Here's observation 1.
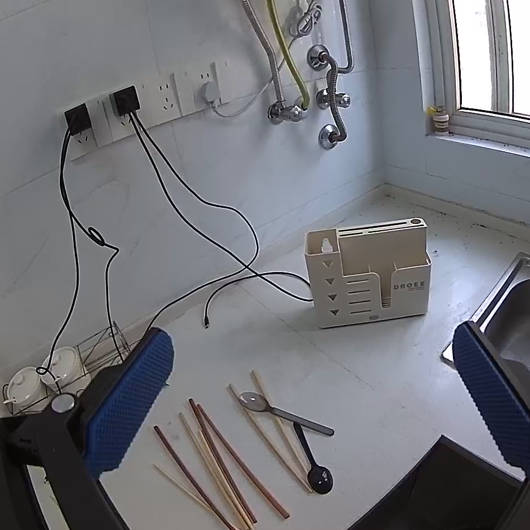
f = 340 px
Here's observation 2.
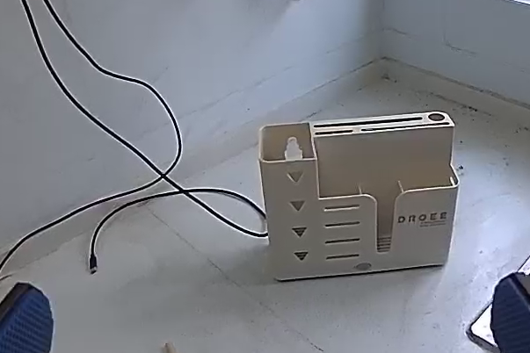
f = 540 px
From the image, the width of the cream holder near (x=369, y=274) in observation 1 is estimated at 8.2 in.
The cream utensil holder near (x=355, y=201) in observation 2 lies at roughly 22.2 in from the camera.
